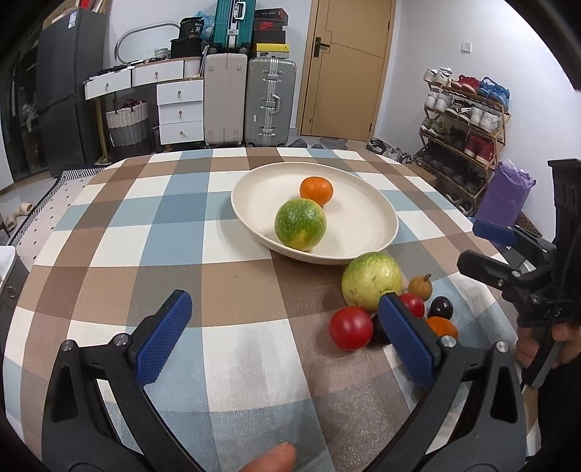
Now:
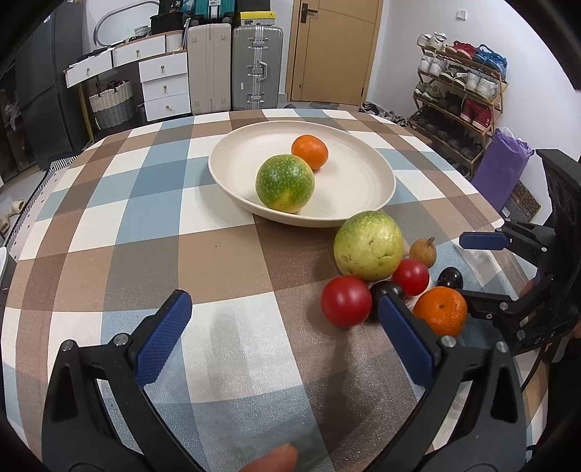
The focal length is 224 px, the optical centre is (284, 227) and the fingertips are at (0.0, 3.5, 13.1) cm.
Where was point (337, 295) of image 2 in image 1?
[343, 322]
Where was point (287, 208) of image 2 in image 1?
[301, 246]
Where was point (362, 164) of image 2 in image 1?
[368, 205]
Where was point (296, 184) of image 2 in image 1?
[311, 226]
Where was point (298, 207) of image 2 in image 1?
[311, 245]
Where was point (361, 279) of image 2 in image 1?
[365, 310]
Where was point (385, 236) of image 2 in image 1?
[386, 273]
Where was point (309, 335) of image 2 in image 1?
[317, 357]
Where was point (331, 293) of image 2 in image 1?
[338, 320]
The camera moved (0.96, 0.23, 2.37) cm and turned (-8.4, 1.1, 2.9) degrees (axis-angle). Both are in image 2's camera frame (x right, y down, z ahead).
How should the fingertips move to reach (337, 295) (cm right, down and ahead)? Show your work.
In image 1: (343, 322)
Lens distortion: too large to triangulate
Depth ≈ 12.0 cm
Right of the camera ≈ 3.0 cm
Down from the camera ≈ 3.8 cm
Offset = (right, down, depth) - fingertips = (3.0, 3.8, 12.0) - (0.0, 3.5, 13.1) = (3.0, 0.3, -1.1) cm
Between the fingers? maybe
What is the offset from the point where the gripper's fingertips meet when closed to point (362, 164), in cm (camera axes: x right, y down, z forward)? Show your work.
In image 1: (368, 205)
Lens distortion: small
Corrected for the turn = (368, 205) rotated by (8.4, -1.1, -2.9) degrees = (363, 167)
Shift in y = 167 - 164 = 3 px, too small to triangulate
Depth ≈ 26.4 cm
Right of the camera ≈ 9.9 cm
Down from the camera ≈ -8.0 cm
Offset = (right, down, depth) - fingertips = (9.9, -8.0, 26.4) - (0.0, 3.5, 13.1) = (9.9, -11.5, 13.3) cm
Between the fingers? no
